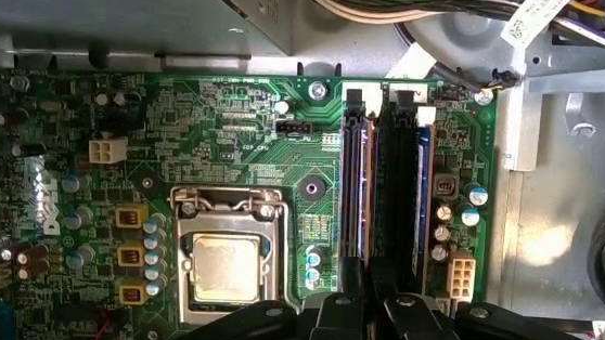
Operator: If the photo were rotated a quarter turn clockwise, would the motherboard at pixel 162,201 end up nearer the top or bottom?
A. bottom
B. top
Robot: B
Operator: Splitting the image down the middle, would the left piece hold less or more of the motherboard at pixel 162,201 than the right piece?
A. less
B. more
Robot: B
